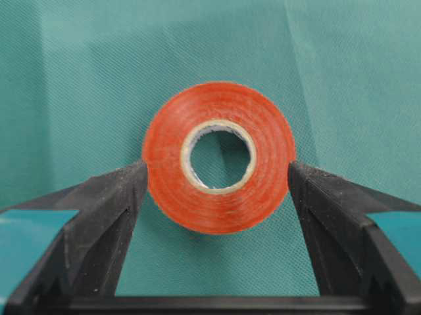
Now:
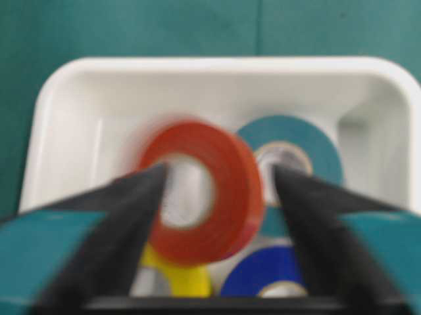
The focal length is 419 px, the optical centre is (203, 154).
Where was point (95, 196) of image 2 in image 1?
on the gripper
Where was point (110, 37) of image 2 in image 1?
out of view
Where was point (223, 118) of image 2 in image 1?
out of view
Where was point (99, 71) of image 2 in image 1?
out of view
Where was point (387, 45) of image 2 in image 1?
out of view
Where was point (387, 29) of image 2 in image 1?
out of view
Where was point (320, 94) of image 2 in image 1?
out of view
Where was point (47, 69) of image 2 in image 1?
out of view
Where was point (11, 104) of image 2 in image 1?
out of view
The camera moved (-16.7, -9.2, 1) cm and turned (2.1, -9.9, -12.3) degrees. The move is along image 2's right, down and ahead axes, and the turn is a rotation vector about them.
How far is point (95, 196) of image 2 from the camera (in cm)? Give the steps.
Match in image 1: it moves with the camera, so can't triangulate
Depth ~ 11.7 cm
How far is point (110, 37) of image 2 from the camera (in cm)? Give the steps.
Match in image 1: out of view, so can't triangulate
Depth ~ 29.8 cm
